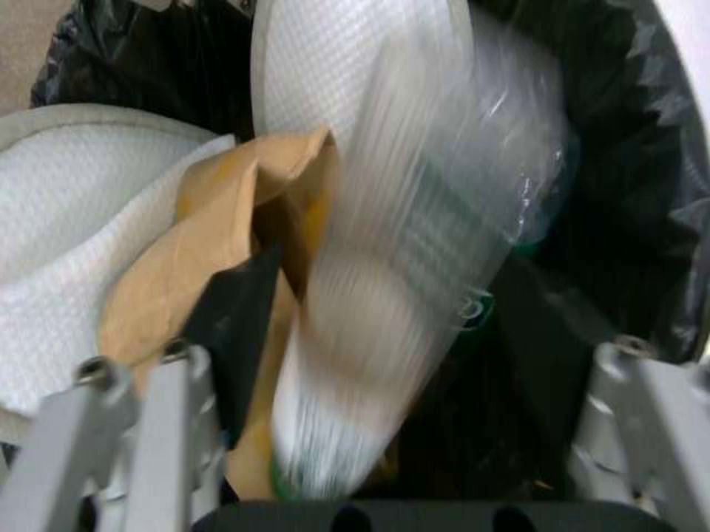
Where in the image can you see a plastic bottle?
(415, 243)

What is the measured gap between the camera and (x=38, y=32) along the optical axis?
0.537 metres
